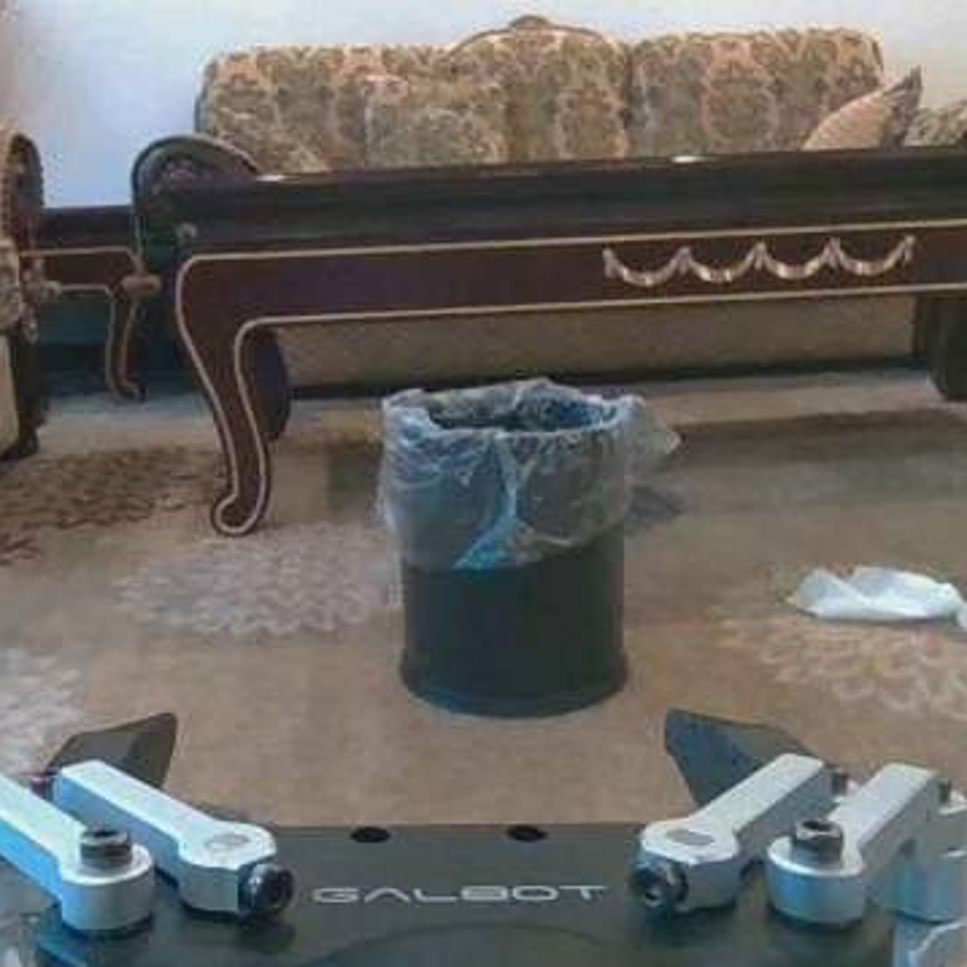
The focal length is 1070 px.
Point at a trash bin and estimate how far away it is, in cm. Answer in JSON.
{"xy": [506, 487], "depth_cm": 91.4}
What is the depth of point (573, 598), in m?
0.957
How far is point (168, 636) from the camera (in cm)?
121.4
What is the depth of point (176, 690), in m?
1.071
